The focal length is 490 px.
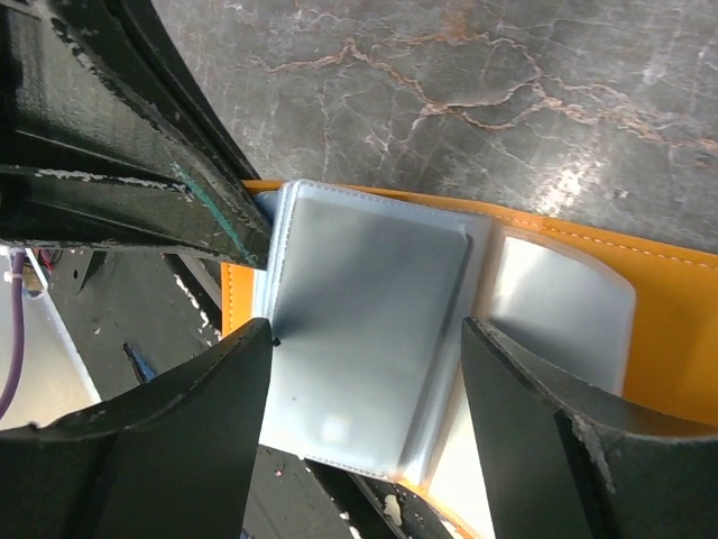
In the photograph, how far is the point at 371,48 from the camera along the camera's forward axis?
183 mm

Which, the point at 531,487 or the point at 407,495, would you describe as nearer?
the point at 531,487

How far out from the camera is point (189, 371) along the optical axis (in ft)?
0.325

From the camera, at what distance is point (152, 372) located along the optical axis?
275 millimetres

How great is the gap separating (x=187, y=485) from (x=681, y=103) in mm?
143

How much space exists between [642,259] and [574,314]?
0.022m

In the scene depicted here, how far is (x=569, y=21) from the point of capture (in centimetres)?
13.9

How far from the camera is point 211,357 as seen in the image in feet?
0.353

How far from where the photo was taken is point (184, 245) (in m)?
0.144

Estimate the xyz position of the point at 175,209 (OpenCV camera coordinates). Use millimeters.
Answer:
(-51, -17, 136)

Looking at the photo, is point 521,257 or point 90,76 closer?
point 90,76

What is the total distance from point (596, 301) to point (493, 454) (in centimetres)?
4.7

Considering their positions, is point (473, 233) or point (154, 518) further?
point (473, 233)

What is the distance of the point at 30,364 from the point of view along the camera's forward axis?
1.267ft

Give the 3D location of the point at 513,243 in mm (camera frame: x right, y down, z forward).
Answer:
(44, -7, 136)

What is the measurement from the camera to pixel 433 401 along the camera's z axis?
0.151 m

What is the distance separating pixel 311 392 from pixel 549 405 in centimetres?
9.2

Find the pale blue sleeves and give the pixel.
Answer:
(379, 281)
